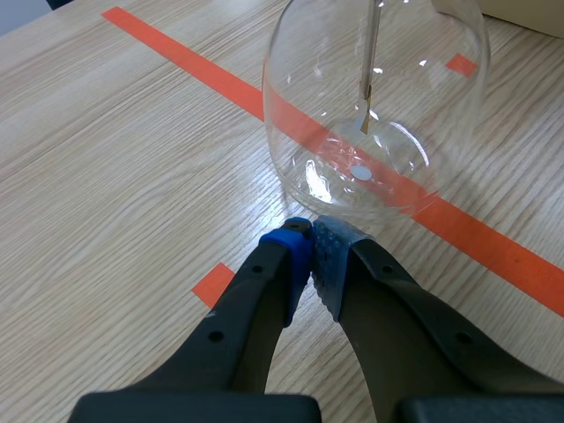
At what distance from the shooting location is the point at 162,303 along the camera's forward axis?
0.168 metres

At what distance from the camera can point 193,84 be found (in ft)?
0.856

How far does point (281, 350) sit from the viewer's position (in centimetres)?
14.8

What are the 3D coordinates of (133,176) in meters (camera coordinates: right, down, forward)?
(-0.095, -0.026, 0.217)

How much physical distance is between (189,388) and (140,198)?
0.532ft

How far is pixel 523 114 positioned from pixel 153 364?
24.0cm

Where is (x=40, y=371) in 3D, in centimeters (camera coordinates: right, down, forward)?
(-11.3, 7.1, 15.8)

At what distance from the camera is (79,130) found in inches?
9.85

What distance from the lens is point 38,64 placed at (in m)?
0.310

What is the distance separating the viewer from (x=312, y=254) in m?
0.147

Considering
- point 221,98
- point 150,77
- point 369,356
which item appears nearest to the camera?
point 369,356

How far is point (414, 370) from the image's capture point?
0.086 meters

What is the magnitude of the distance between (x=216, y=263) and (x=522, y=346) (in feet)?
0.451

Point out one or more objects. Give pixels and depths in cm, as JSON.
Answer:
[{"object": "worktop", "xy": [106, 131], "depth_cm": 24.5}]

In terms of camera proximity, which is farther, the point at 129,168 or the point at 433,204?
the point at 129,168

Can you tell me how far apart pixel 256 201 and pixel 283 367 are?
8.8 cm

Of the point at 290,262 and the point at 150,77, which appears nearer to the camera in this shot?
the point at 290,262

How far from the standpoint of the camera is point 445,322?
8.3 cm
